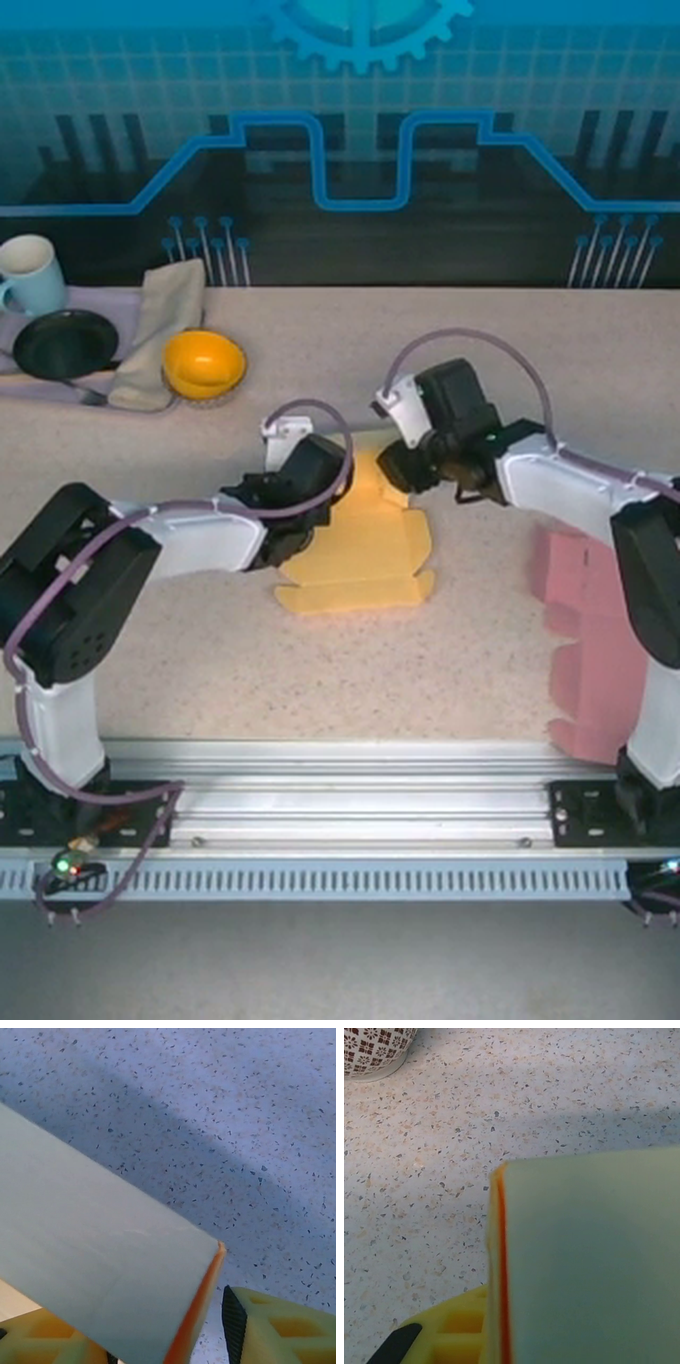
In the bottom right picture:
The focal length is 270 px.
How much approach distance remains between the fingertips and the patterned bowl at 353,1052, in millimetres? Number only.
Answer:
99
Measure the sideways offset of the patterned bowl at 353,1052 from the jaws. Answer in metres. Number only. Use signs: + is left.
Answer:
0.091
